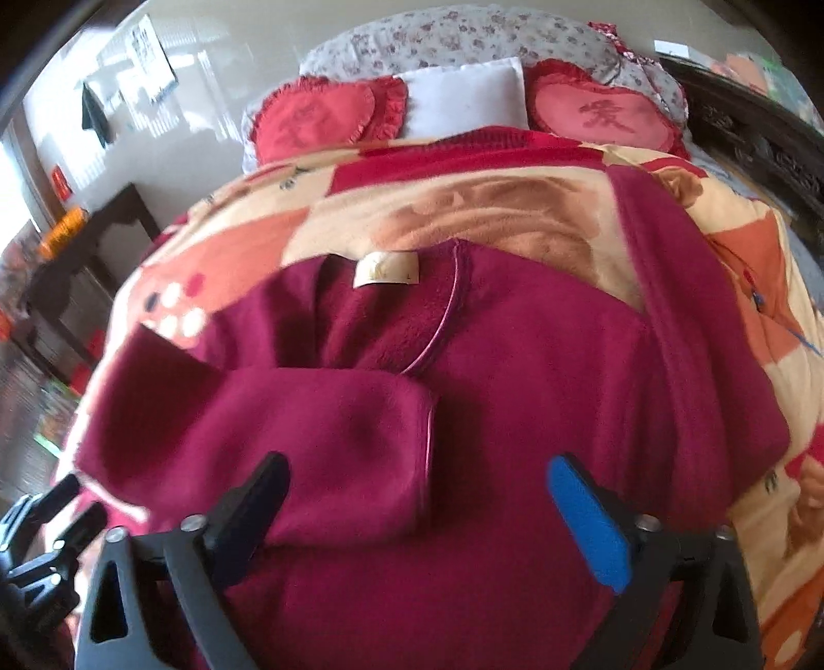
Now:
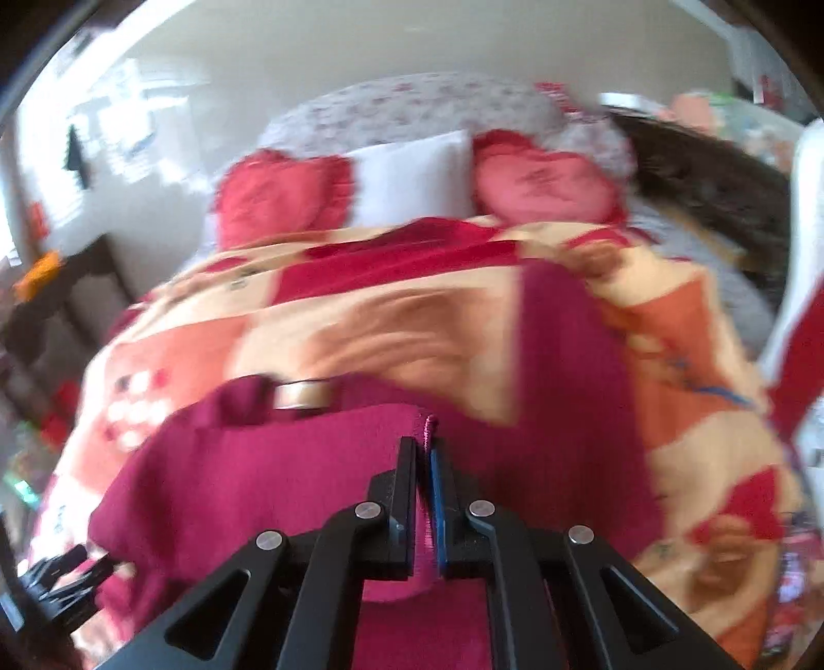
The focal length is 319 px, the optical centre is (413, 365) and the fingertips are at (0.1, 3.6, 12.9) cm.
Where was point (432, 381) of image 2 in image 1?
[548, 254]
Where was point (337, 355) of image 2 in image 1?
[421, 230]
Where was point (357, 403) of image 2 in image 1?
[460, 272]
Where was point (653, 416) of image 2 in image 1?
[758, 333]
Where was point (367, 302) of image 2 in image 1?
[450, 185]
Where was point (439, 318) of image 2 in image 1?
[538, 200]
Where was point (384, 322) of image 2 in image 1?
[475, 200]
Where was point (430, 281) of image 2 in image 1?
[517, 171]
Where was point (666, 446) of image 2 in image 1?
[772, 365]
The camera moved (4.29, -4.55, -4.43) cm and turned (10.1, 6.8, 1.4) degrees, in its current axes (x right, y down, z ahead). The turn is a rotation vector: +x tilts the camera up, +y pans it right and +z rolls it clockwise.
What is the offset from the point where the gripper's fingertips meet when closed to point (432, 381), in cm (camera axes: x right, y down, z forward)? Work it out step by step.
Same point in image 1: (548, 254)
Lens distortion: too large to triangulate
Depth: about 22.5 cm
Right of the camera = (x - centre x) * depth / focal length = (432 - 413) * 22.5 / 319 = 1.3 cm
Down from the camera = (y - centre y) * depth / focal length = (381 - 365) * 22.5 / 319 = 1.1 cm
Offset = (right, down, depth) - fingertips = (1.3, 1.1, 22.5) - (0.1, 3.6, 12.9) = (1.2, -2.5, 9.6) cm
Between the fingers? no
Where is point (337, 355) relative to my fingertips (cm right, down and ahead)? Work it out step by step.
Same point in image 1: (421, 230)
Lens distortion: too large to triangulate
Depth: about 25.1 cm
Right of the camera: about -6.1 cm
Down from the camera: about -0.9 cm
Offset = (right, down, depth) - fingertips = (-6.1, -0.9, 25.1) - (0.1, 3.6, 12.9) = (-6.2, -4.5, 12.2) cm
Between the fingers? no
